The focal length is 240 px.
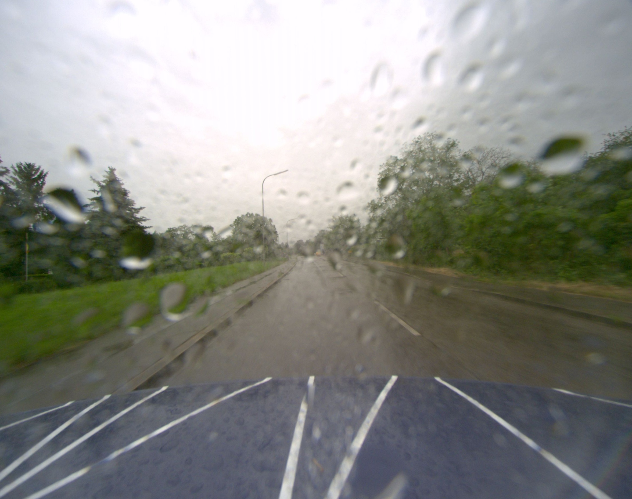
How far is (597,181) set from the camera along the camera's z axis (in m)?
34.9

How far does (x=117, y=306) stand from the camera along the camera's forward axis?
600 cm

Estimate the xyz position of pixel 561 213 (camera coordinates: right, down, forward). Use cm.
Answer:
(963, -141, 978)

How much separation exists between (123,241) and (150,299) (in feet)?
55.4

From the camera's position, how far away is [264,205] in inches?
867

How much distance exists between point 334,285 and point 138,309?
812 centimetres

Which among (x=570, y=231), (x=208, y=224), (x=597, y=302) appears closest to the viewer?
(x=597, y=302)

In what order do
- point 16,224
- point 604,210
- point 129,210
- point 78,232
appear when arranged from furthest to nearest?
point 604,210 > point 16,224 > point 129,210 > point 78,232

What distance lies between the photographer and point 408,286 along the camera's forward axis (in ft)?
34.7

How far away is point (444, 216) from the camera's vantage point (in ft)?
55.0

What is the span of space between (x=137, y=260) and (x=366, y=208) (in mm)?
39966

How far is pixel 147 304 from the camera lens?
6.10 meters

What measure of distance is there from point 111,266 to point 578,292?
88.4 ft

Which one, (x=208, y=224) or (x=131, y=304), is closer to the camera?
(x=131, y=304)

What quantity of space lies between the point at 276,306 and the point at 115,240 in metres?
19.1

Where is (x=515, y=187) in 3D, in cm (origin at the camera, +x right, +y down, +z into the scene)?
(1044, -326, 1303)

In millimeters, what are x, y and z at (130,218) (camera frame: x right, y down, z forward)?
(-15962, -2671, 20782)

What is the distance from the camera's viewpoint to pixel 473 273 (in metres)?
13.3

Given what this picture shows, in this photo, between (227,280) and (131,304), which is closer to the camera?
(131,304)

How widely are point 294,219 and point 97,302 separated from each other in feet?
153

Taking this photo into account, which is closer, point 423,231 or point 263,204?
point 423,231

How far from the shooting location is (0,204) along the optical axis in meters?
26.5

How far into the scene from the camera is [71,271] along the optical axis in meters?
17.9
